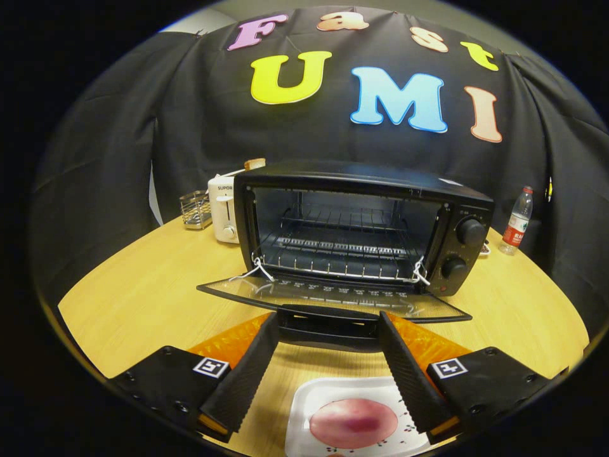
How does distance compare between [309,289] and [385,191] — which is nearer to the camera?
[385,191]

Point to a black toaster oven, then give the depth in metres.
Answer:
(361, 228), 0.412 metres

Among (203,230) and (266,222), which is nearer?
(266,222)

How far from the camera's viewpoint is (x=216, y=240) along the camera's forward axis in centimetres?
43.8

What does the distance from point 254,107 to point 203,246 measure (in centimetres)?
59.6

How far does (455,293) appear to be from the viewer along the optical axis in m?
0.227

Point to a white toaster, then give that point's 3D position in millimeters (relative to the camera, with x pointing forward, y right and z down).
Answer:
[221, 216], at (385, -163, -27)

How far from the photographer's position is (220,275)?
1.053 ft

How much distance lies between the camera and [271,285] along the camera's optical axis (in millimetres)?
282

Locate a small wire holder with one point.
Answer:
(195, 209)

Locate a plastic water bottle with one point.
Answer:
[517, 222]

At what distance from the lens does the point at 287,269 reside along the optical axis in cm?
29.0

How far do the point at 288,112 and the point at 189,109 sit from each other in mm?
467

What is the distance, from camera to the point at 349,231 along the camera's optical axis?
0.406 meters

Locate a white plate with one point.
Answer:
(303,406)

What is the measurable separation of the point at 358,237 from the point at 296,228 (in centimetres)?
12.1

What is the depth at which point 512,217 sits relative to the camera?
32.5 centimetres

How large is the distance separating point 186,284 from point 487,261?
0.598 meters

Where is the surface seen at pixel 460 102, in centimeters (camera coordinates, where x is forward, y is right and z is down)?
(45.1, 53.6, -54.9)

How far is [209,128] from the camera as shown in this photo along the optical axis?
27.08 inches

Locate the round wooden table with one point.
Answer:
(131, 299)

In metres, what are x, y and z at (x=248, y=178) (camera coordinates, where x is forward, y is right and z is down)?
(0.227, -0.065, -0.066)

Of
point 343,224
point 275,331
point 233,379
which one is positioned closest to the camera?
point 233,379
